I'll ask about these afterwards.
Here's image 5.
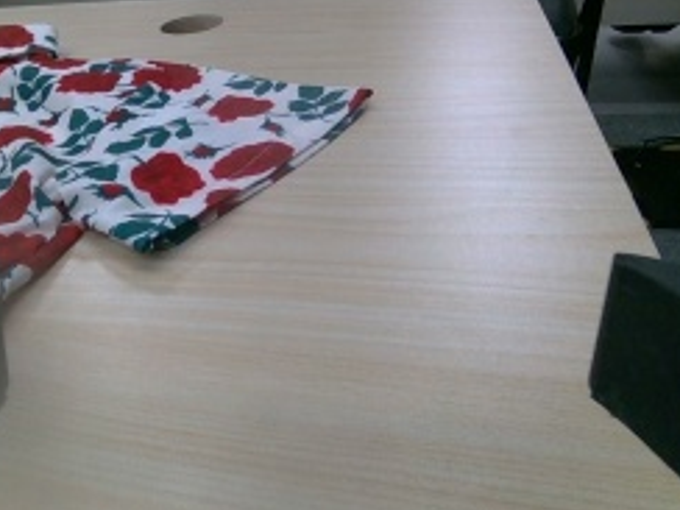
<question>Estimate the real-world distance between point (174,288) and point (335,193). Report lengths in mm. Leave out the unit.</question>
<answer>80</answer>
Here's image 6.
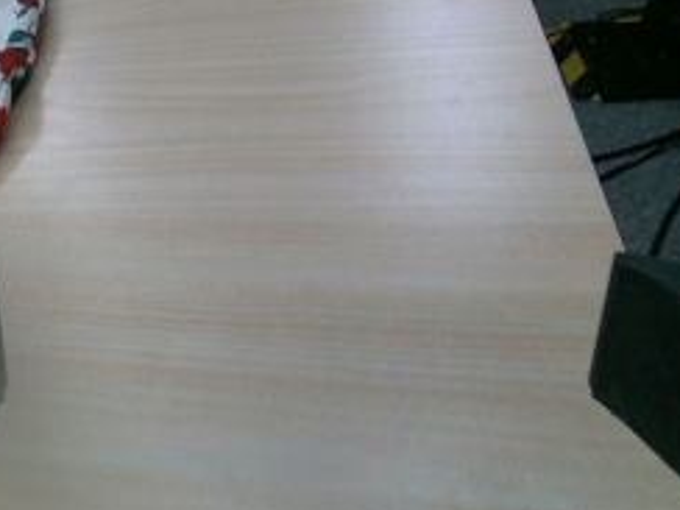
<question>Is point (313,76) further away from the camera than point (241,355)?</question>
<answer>Yes.</answer>
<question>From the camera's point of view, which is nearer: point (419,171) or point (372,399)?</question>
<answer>point (372,399)</answer>
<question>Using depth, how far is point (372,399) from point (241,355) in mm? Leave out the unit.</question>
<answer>34</answer>
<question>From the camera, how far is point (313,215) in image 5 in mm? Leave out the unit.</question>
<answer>236</answer>
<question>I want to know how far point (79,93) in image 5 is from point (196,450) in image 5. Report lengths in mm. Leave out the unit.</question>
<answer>239</answer>
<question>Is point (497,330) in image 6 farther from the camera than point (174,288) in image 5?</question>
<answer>No.</answer>
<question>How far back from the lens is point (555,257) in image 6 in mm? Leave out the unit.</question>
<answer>173</answer>
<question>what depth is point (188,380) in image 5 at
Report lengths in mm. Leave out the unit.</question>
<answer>169</answer>
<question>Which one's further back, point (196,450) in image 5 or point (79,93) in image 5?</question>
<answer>point (79,93) in image 5</answer>
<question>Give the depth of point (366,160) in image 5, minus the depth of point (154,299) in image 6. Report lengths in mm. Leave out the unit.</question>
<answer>106</answer>
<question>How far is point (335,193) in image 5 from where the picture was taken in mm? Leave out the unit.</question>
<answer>248</answer>
